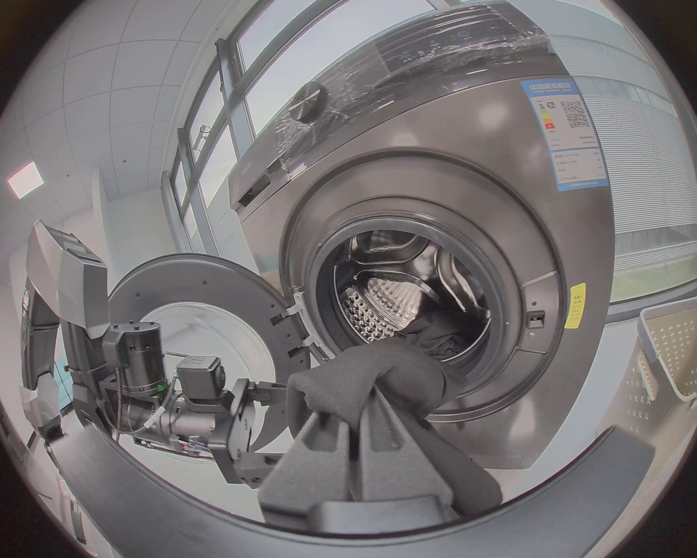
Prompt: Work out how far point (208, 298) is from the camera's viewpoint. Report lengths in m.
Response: I'd say 0.279 m.

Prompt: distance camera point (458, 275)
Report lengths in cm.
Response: It's 44.4 cm away.

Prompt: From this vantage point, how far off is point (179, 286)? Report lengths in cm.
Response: I'd say 25.2 cm.

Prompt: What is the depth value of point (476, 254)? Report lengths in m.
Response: It's 0.174 m away.

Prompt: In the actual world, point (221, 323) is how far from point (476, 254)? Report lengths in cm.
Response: 38.8 cm

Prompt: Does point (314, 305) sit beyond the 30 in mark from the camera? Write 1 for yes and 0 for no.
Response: 0

